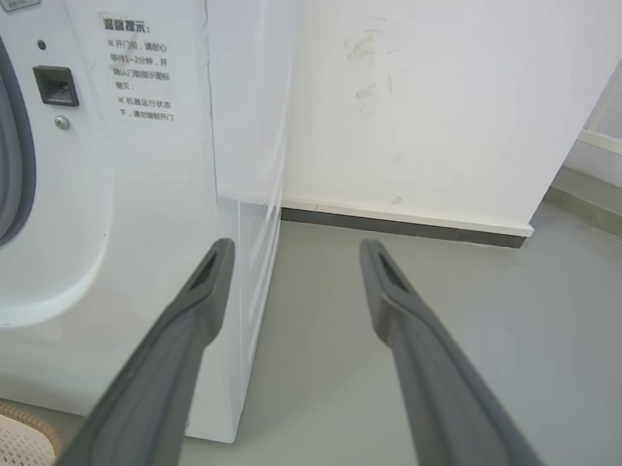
Query: camera-to-surface at (33,316) minus camera-to-white washing machine at pixel (138,226) in cm? (Use 'None' if it's out of view.)
Result: 8.3 cm
Query: Tell me if the surface at (575,257) is beyond 40 cm from the camera.
Result: Yes
Query: What's the depth of the surface at (169,48) in this frame in cm?
Result: 15.0 cm
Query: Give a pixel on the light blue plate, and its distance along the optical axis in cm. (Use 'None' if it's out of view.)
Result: None
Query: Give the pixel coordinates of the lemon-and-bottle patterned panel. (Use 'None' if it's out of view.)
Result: None
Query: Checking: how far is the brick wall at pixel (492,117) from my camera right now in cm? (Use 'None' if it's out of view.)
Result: None
